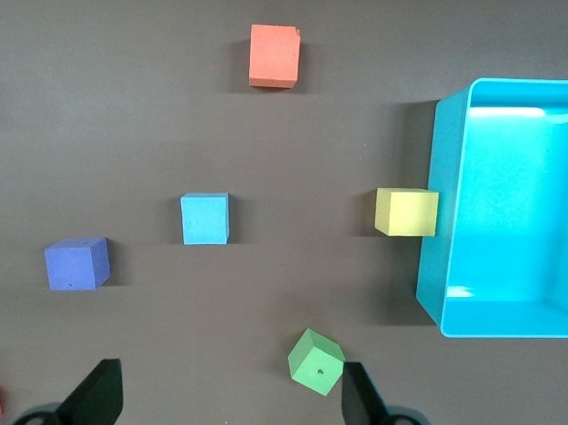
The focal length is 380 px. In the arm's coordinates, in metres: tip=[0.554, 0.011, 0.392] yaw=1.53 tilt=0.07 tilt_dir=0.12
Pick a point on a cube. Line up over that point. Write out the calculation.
Cube: at (78, 261)
Going straight down, the gripper lands at: (247, 225)
Gap right in the image ≈ -0.227 m
Gap up in the image ≈ -0.035 m
Image right, in the arm's axes = (cos(yaw), sin(yaw)) = (cos(1.53), sin(1.53)) = (0.041, 0.999)
Image up, in the arm's axes = (-sin(yaw), cos(yaw)) = (-0.999, 0.041)
Move = gap right · image right + gap up · image up = -0.227 · (0.041, 0.999) + (-0.035) · (-0.999, 0.041) = (0.026, -0.228) m
New position = tip + move = (0.554, 0.011) + (0.026, -0.228) = (0.580, -0.217) m
Length of the move = √(0.026² + (-0.228)²) = 0.229 m
Already lined up (within 0.02 m)? 0.229 ≥ 0.02, so no
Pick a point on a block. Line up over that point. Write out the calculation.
Block: at (317, 358)
Going straight down, the gripper lands at: (247, 225)
Gap right in the image ≈ 0.099 m
Gap up in the image ≈ -0.187 m
Image right, in the arm's axes = (cos(yaw), sin(yaw)) = (cos(1.53), sin(1.53)) = (0.041, 0.999)
Image up, in the arm's axes = (-sin(yaw), cos(yaw)) = (-0.999, 0.041)
Move = gap right · image right + gap up · image up = 0.099 · (0.041, 0.999) + (-0.187) · (-0.999, 0.041) = (0.191, 0.091) m
New position = tip + move = (0.554, 0.011) + (0.191, 0.091) = (0.745, 0.102) m
Length of the move = √(0.191² + 0.091²) = 0.212 m
Already lined up (within 0.02 m)? 0.212 ≥ 0.02, so no
